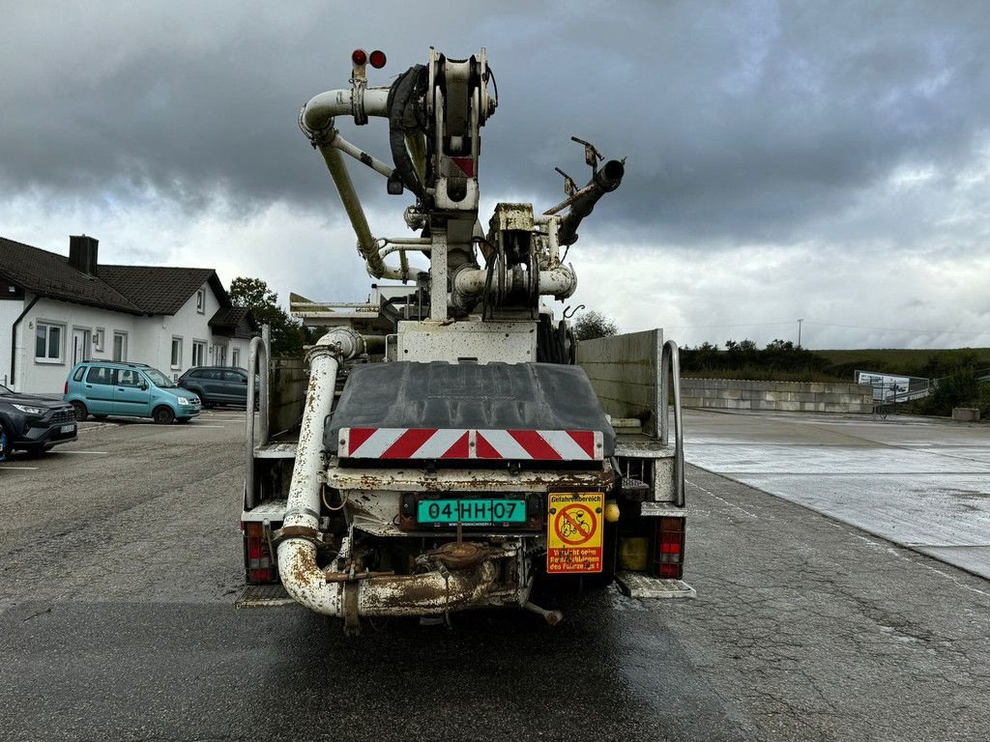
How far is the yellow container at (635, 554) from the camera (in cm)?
426.6
